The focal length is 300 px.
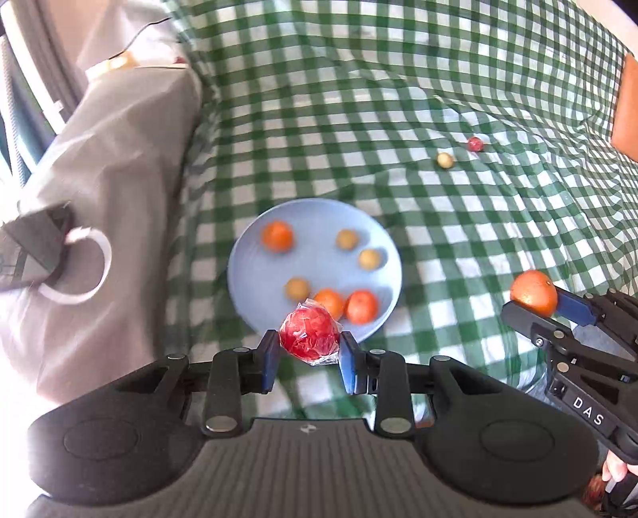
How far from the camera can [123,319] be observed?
0.20 meters

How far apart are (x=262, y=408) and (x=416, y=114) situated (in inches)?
22.69

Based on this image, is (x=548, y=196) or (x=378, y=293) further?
(x=548, y=196)

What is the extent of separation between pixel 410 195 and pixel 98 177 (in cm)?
41.3

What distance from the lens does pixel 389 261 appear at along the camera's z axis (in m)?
0.34

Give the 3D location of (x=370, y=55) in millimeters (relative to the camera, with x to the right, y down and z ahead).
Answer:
(126, -439, 498)

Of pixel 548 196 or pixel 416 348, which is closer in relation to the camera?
pixel 416 348

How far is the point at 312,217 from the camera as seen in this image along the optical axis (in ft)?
1.25

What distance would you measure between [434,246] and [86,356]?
1.337ft

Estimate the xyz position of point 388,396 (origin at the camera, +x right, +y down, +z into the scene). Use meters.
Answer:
(0.021, 0.035, 0.072)

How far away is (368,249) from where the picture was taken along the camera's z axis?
34.6cm

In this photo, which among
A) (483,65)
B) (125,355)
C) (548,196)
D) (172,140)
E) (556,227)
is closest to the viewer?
(125,355)

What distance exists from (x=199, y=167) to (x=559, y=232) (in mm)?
634

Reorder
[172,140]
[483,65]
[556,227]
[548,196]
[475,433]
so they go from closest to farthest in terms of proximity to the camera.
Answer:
[475,433] < [172,140] < [556,227] < [548,196] < [483,65]

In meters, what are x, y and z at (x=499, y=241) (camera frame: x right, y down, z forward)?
(0.287, -0.036, 0.383)

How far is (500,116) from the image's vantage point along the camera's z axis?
20.60 inches

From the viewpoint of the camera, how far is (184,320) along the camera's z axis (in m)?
0.30

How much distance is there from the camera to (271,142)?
47.2 centimetres

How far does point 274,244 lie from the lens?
0.34 metres

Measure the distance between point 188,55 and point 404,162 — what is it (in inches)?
17.43

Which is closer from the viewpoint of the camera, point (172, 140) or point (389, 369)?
point (389, 369)

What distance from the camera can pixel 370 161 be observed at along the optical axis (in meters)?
0.46

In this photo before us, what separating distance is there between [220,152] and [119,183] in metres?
0.23
